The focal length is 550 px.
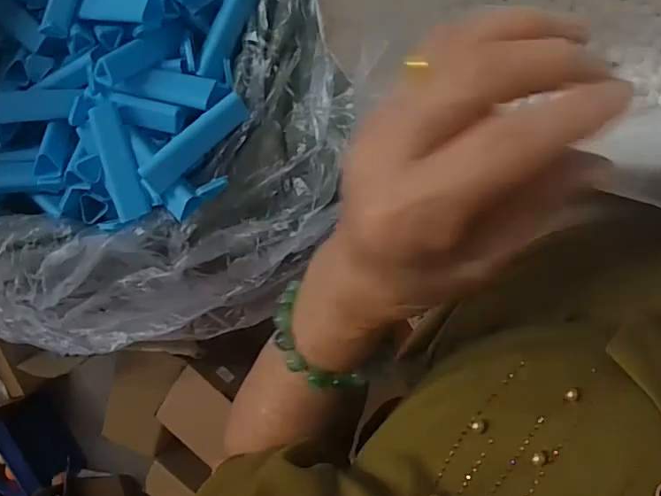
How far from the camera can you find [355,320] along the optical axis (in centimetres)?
22.7

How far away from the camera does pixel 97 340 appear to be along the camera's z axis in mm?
448

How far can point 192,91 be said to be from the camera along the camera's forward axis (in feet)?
1.26

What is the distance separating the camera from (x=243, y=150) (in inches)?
15.75

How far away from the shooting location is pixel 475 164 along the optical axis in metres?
0.15

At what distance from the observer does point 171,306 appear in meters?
0.44

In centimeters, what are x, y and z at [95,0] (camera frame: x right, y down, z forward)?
(-19.7, -18.9, 37.6)

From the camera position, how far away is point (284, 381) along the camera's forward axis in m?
0.28

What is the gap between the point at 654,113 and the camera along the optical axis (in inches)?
10.41

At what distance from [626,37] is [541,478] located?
0.823ft

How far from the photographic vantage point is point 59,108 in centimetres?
40.6

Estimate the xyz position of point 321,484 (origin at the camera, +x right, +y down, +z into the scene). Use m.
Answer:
(-0.007, 0.100, 0.217)

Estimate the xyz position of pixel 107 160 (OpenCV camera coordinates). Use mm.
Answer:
(-171, -62, 385)
